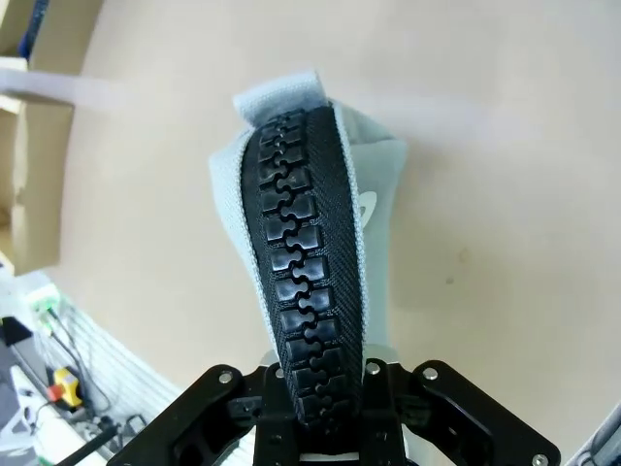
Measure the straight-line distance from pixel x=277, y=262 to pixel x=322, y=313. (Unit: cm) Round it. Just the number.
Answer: 2
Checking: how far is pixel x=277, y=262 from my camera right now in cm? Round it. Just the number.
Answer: 9
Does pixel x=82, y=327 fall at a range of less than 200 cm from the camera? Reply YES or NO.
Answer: YES.
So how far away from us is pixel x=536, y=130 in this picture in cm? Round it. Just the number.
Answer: 21
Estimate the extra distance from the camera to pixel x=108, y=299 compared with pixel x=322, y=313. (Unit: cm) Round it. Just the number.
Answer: 32
